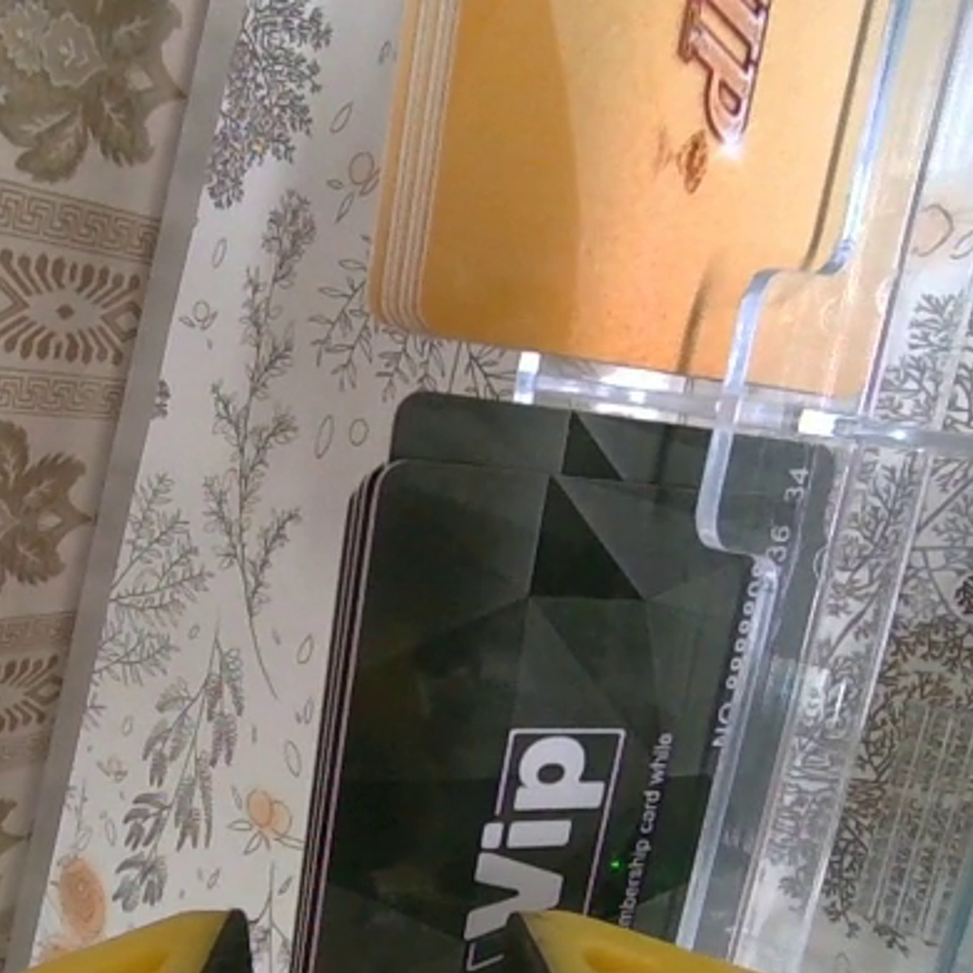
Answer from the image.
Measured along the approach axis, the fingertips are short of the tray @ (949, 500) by 0.085 metres.
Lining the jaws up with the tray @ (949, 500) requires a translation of 0.098 metres right and 0.016 metres up.
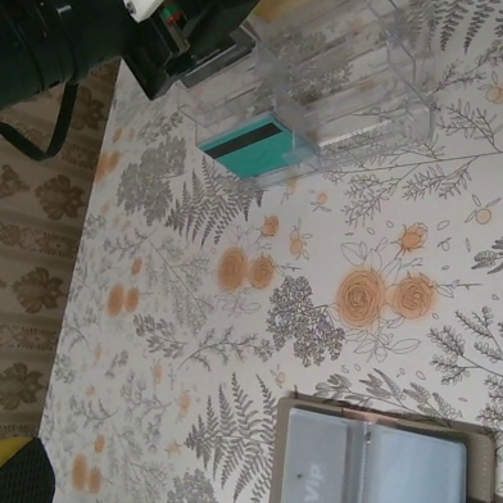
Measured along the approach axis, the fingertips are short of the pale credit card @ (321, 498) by 0.160 metres.
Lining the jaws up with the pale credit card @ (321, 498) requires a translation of 0.019 metres right and 0.201 metres down.
